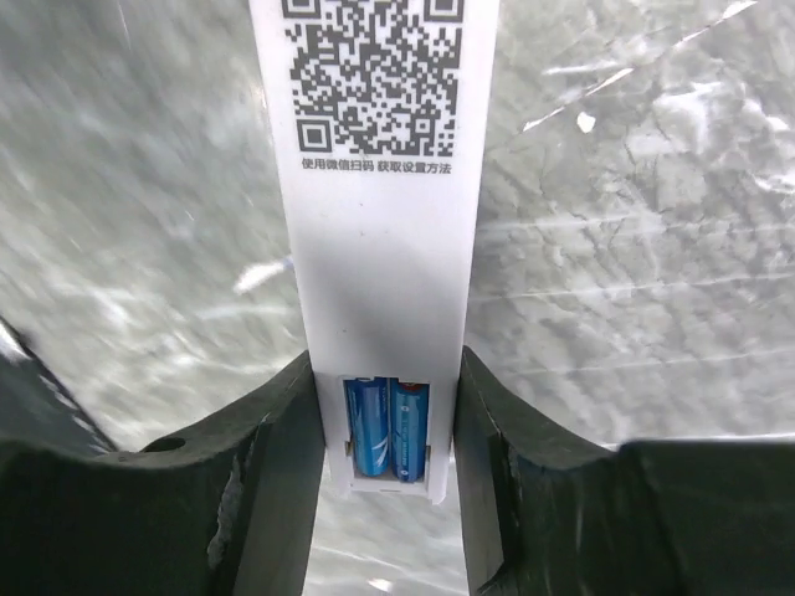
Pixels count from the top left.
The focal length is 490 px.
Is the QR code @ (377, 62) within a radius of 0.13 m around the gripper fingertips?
yes
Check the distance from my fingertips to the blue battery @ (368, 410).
My estimate: 29 mm.
